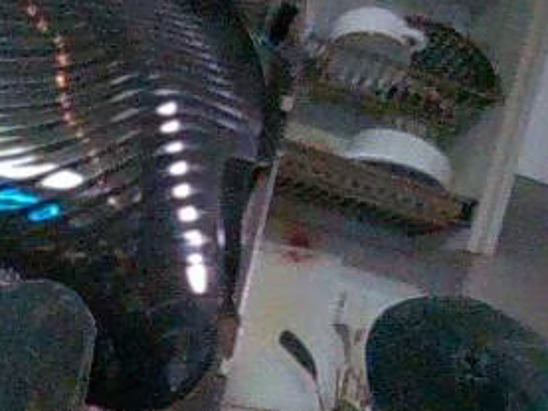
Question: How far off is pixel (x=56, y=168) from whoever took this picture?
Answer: 0.507 meters.

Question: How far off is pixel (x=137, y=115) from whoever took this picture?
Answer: 0.534 meters.

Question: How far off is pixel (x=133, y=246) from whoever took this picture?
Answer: 0.512 meters.

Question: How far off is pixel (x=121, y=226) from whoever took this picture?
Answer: 0.512 meters.

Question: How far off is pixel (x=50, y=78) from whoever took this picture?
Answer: 0.521 meters.

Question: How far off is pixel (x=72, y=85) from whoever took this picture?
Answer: 0.524 meters.

